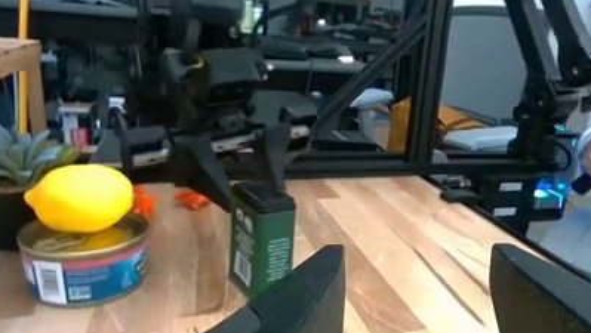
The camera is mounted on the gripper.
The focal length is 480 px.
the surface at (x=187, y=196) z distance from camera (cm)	55.7
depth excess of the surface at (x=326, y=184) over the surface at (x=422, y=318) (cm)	29.4
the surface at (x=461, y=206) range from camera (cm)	59.9
